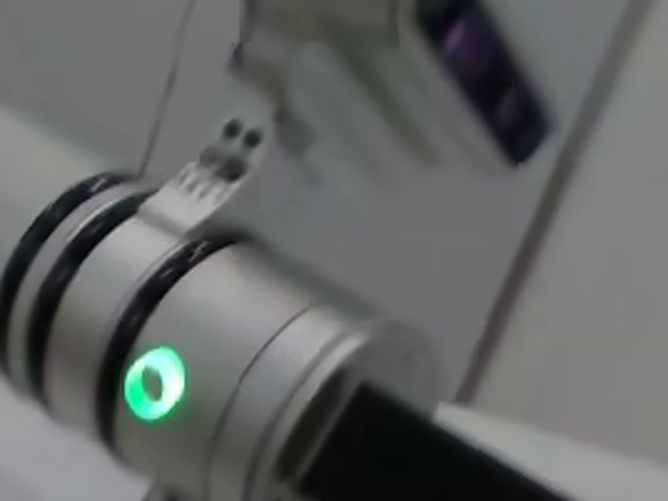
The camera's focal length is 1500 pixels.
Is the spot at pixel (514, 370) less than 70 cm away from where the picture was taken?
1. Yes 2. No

2

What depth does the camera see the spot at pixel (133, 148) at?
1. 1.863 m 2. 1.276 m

2

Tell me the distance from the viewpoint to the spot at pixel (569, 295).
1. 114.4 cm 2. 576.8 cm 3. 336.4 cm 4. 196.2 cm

1

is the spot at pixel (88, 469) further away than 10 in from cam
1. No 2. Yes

2

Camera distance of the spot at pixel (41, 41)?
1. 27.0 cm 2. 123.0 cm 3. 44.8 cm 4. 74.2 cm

2

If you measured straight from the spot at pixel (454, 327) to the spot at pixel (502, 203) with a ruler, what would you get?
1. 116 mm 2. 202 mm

1

